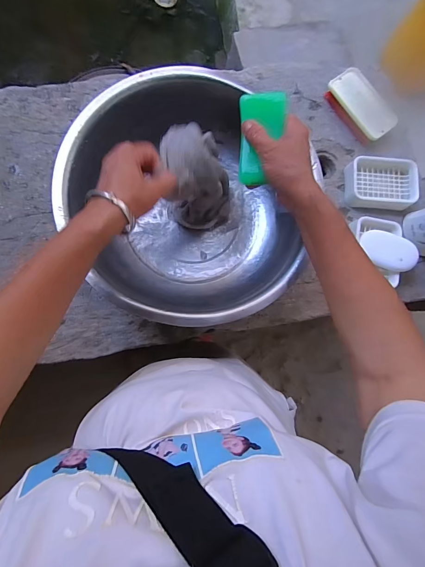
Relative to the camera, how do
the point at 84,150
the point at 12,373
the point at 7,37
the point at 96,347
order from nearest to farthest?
the point at 12,373 → the point at 84,150 → the point at 96,347 → the point at 7,37

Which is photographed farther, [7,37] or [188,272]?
[7,37]

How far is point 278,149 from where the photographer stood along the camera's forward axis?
342 millimetres

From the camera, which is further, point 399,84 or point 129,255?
point 399,84

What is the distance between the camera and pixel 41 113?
0.53 meters

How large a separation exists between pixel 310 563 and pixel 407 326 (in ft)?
0.74

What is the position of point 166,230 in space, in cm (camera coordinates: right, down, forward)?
(-7.8, -8.9, 51.9)

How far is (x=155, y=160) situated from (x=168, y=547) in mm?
346

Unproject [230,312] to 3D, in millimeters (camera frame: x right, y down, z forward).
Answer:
(24, 38, 396)

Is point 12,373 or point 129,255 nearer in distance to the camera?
point 12,373

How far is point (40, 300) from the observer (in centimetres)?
26.8

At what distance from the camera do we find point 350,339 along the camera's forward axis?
1.063ft

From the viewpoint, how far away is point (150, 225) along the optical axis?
0.51 m

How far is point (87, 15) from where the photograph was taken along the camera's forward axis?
1.59 metres

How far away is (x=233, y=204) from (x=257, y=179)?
14.7 cm

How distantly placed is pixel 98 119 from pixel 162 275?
241 mm

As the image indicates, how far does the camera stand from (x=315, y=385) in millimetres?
1185

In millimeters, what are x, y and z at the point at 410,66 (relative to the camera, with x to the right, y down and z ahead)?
(750, -821, 1153)

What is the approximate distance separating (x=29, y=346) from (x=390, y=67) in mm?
1602

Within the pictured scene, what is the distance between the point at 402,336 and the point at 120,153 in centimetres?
33.7

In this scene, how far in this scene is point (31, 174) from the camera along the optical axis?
0.52 m

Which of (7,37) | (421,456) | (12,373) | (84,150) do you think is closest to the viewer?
(421,456)

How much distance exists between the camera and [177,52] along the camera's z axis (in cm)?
147.5
